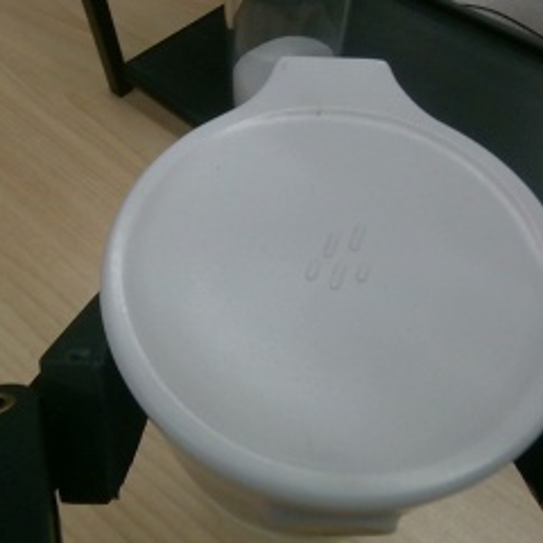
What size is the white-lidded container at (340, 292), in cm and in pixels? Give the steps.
Physical size ≈ 6.7 cm
Edge pixels: (200, 127), (475, 481)
Size in the image = √((475 - 200)² + (481 - 127)²) = 448 px
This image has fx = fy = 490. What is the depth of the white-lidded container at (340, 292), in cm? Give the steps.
Distance = focal length × physical size / size in the image = 490 × 6.7 / 448 = 7.3 cm
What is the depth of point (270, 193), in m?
0.08
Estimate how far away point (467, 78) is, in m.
0.30
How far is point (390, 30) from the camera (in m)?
0.33
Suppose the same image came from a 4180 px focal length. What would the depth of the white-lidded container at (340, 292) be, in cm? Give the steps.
Distance = focal length × physical size / size in the image = 4180 × 6.7 / 448 = 62.5 cm
